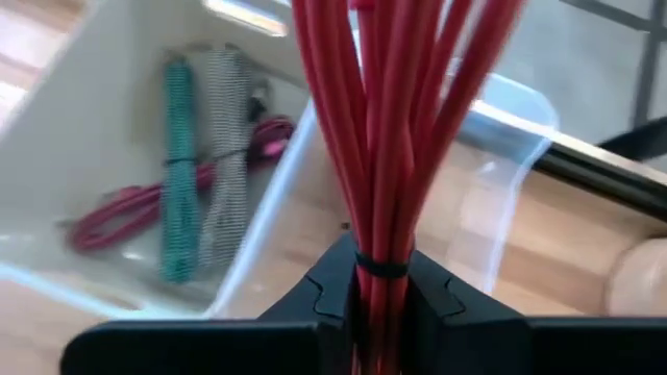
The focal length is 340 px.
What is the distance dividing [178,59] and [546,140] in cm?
26.8

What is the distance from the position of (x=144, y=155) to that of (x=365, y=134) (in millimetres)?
240

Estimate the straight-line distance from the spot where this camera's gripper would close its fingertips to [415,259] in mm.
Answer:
28

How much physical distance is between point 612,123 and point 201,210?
1.659 metres

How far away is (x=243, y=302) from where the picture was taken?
0.777 feet

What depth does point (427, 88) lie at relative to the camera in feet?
0.204

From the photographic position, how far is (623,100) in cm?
138.3

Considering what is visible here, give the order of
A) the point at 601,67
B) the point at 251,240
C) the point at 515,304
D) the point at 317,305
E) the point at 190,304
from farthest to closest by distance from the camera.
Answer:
1. the point at 601,67
2. the point at 515,304
3. the point at 190,304
4. the point at 251,240
5. the point at 317,305

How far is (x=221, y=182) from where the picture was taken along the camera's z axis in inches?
9.10

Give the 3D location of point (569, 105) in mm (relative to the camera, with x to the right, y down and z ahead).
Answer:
(925, -333, 1346)

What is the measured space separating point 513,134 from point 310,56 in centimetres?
21.5

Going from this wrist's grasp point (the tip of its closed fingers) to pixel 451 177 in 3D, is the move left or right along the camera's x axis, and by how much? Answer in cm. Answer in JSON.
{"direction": "right", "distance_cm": 7.9}

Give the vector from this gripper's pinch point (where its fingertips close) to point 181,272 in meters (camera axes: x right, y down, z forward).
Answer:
(-0.111, 0.035, 0.104)

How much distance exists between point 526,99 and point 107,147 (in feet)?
0.921

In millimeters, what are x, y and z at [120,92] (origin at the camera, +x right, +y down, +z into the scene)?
(-150, -66, 228)

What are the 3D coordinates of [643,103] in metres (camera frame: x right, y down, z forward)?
(1.260, -0.352, 1.386)

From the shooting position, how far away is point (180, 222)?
0.221 metres

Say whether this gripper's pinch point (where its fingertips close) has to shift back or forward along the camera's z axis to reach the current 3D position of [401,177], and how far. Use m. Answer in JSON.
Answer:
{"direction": "back", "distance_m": 0.043}

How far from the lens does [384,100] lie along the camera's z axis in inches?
2.41

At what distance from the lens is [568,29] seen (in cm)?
145.0

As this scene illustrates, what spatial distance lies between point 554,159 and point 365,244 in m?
0.266

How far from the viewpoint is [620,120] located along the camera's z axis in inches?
53.37

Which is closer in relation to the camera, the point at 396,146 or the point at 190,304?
the point at 396,146

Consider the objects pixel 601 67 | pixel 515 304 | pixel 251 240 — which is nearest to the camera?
pixel 251 240

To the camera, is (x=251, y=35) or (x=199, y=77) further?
(x=199, y=77)

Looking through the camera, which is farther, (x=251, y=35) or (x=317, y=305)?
(x=251, y=35)

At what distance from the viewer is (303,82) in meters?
0.262
